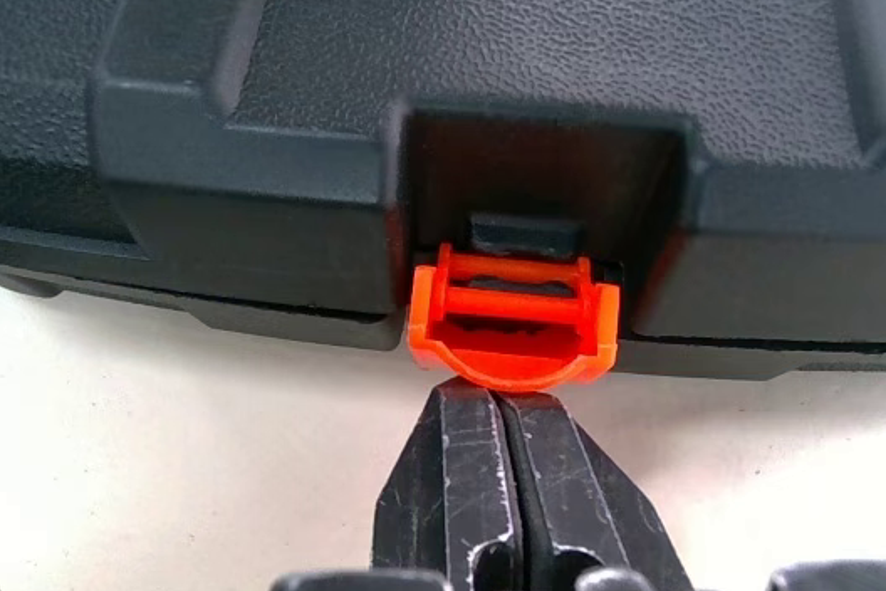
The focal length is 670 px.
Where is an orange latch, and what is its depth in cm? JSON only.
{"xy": [514, 341], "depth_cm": 9.2}
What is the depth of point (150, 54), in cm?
7.5
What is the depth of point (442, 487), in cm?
6.9
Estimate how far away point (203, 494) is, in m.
0.130
